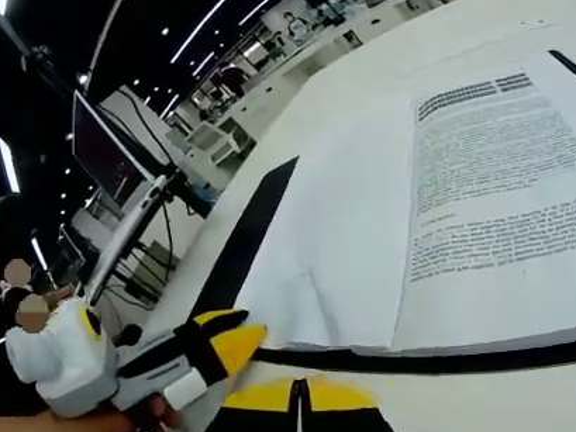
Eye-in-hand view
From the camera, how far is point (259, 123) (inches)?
111.4 inches
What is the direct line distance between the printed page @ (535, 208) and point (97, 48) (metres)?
4.126 metres
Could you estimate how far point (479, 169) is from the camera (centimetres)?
16.8 centimetres
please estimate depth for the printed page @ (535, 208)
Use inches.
4.7 inches
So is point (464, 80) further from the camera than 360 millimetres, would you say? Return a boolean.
False
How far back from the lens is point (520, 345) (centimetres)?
8.9 centimetres
